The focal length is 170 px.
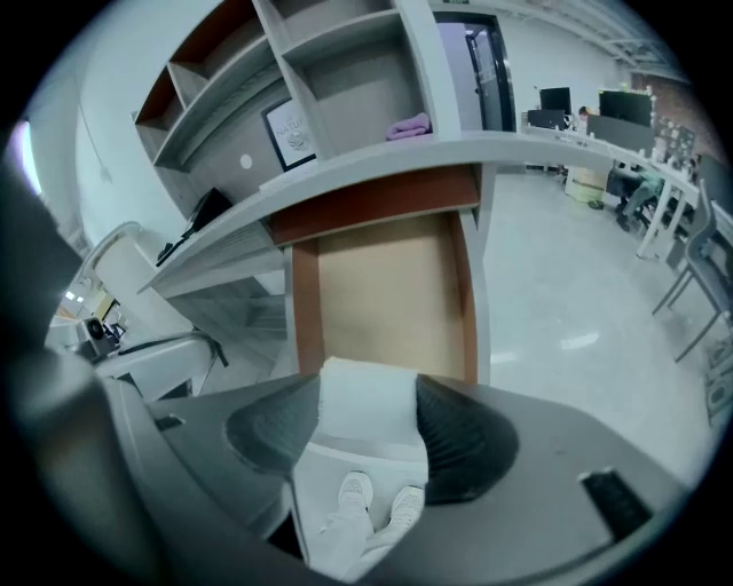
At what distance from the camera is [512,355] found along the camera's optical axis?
48.0cm

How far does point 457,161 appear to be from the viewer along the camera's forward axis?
70 millimetres

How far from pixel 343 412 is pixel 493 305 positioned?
2.056 feet

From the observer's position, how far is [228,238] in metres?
0.176

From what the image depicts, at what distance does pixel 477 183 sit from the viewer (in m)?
0.111

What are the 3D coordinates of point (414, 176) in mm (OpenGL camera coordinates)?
(37, 90, -124)

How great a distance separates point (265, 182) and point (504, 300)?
0.922 metres

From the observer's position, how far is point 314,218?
0.155m

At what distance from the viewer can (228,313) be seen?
635 millimetres

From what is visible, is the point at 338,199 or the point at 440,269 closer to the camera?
the point at 338,199

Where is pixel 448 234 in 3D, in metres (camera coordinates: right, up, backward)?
(0.096, 0.063, -0.189)

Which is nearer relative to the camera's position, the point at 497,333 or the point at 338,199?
the point at 338,199

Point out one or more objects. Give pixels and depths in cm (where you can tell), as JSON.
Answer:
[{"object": "purple cloth", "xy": [409, 125]}, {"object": "desk drawer", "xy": [389, 291], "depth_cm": 20.4}, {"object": "small white block", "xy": [368, 394], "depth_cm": 8.7}]

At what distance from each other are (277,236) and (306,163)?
1.287ft

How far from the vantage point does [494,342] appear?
50.3cm

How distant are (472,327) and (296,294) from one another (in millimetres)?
182

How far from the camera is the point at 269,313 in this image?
0.710m

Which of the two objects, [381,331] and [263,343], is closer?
[381,331]
